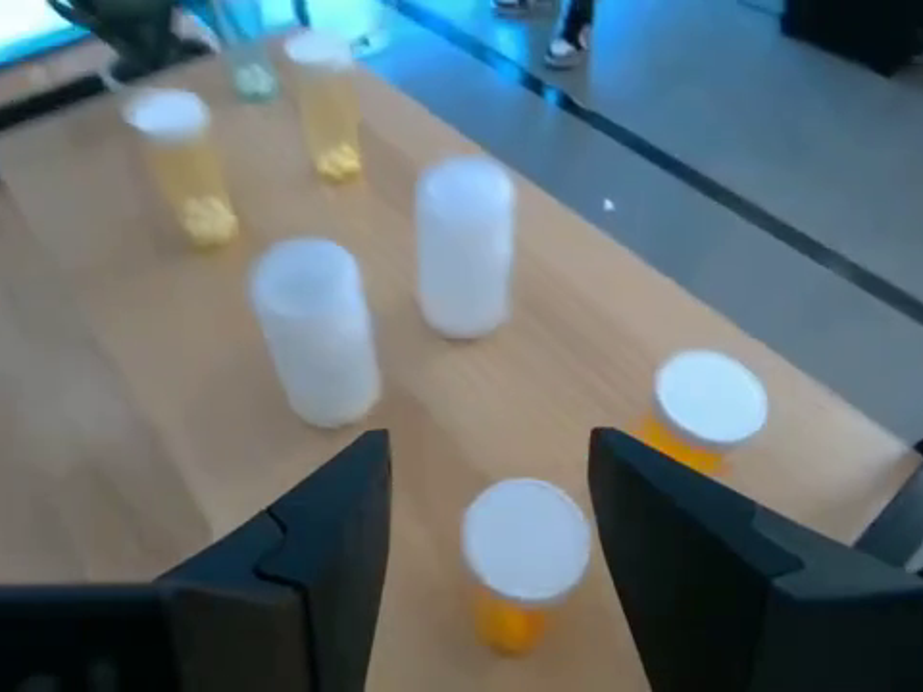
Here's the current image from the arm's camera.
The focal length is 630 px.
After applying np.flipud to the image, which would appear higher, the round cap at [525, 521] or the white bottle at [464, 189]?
the round cap
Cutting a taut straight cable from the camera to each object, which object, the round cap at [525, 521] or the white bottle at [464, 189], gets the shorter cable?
the round cap
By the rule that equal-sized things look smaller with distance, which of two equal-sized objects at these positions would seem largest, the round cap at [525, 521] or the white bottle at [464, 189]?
the round cap
